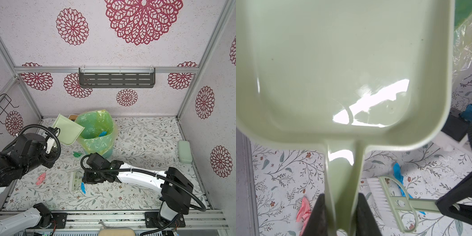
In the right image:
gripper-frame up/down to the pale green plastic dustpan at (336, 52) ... 79 millimeters up.
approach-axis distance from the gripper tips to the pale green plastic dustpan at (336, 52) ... 40 millimeters.
